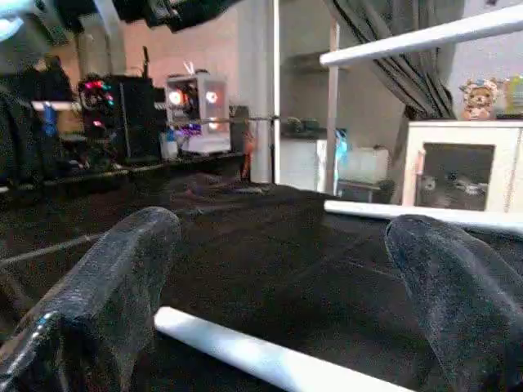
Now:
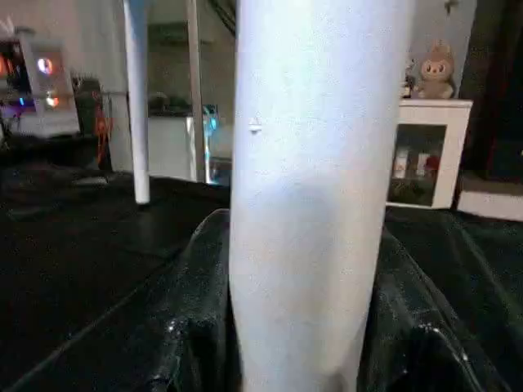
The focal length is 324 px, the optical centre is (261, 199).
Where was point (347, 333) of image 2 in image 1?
out of view
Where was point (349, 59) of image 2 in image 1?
out of view
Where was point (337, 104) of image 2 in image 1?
out of view
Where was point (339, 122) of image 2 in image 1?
out of view
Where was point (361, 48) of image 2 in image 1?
out of view
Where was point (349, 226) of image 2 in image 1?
out of view
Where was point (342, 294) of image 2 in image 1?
out of view
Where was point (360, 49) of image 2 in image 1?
out of view
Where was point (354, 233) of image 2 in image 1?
out of view
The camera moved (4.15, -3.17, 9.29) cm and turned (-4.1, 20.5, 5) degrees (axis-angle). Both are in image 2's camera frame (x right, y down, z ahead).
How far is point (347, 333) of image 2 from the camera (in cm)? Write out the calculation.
Same point in image 1: out of view, so can't triangulate
Depth by eye ≈ 7.5 cm
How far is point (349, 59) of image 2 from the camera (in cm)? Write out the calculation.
Same point in image 1: out of view, so can't triangulate
Depth by eye ≈ 6.1 cm
